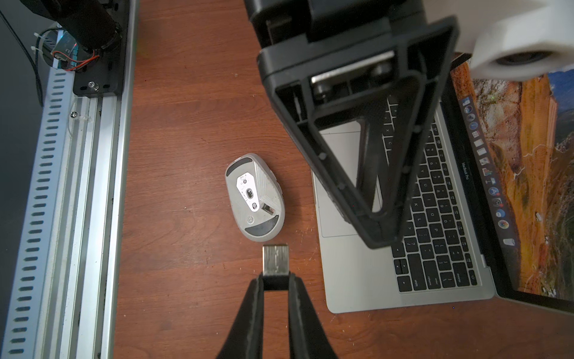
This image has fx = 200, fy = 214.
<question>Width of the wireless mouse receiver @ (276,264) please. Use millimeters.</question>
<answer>About 13 mm, judging by the image.</answer>
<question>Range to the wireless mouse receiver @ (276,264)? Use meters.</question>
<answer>It's 0.096 m away.</answer>
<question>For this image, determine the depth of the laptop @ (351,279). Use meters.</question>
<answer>It's roughly 0.259 m from the lens.</answer>
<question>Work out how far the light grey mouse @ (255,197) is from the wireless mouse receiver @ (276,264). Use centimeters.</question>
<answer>Best guess: 15.3 cm.</answer>
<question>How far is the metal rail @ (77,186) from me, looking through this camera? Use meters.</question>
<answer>The metal rail @ (77,186) sits about 0.288 m away.</answer>
